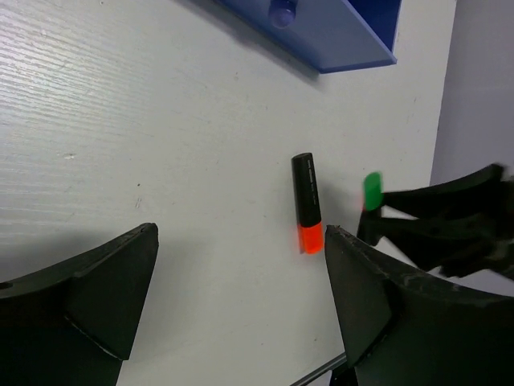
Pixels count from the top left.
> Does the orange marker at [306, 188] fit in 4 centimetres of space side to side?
Yes.
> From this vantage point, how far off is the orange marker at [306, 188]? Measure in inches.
That's 12.4 inches.
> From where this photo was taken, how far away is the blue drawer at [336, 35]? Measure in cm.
Maybe 24.6 centimetres.
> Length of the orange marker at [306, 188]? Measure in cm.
I make the orange marker at [306, 188] about 10.5 centimetres.
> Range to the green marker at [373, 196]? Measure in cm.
Somewhere near 32.7 centimetres.
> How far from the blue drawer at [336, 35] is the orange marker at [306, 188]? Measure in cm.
13.7 centimetres
